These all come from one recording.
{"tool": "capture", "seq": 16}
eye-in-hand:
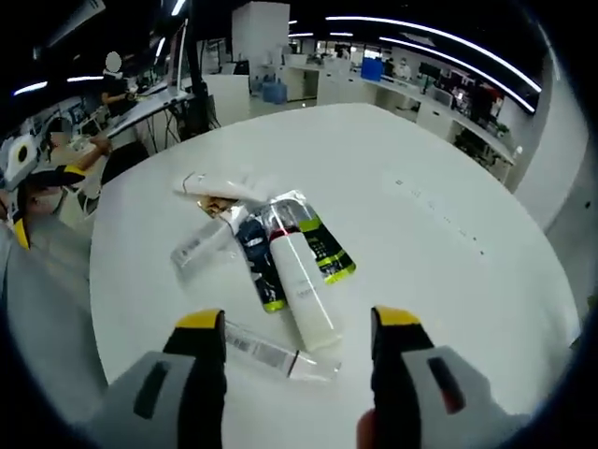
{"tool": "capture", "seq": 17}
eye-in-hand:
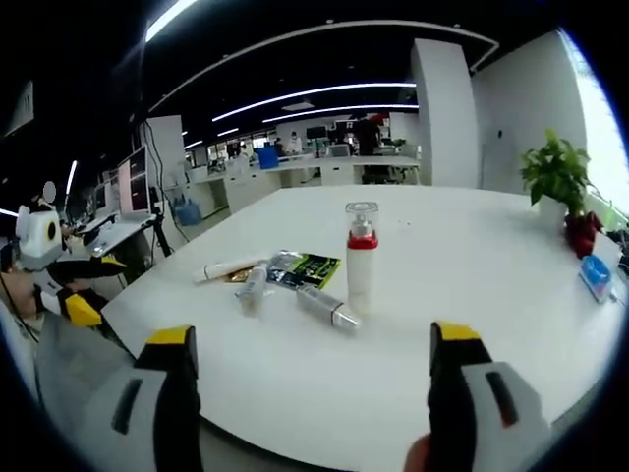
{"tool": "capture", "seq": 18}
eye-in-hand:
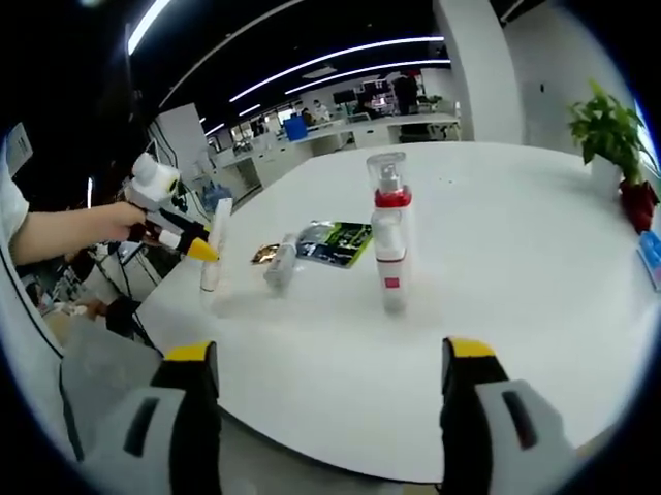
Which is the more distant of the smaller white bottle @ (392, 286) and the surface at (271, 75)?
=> surface at (271, 75)
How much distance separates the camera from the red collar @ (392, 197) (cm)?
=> 20.3
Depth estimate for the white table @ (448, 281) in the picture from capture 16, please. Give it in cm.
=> 21.2
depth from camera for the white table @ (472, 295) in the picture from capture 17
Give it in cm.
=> 26.7
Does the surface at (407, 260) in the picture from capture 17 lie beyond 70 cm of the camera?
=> no
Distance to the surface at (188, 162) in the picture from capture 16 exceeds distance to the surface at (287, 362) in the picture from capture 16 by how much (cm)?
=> 25.1
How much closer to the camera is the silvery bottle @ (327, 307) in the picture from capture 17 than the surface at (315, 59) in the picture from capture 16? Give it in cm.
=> 244.1
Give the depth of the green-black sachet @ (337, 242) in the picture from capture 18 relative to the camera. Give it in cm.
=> 39.3
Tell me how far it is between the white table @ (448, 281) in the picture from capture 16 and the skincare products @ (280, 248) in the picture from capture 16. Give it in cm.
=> 24.4
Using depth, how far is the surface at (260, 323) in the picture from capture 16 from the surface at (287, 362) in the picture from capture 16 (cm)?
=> 5.9
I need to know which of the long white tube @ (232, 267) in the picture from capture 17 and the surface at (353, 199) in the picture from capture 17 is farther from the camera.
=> surface at (353, 199) in the picture from capture 17
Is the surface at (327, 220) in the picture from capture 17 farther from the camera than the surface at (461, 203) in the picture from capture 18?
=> yes
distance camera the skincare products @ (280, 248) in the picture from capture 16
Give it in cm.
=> 20.0
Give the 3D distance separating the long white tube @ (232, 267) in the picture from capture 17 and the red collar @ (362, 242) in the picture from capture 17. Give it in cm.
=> 30.5
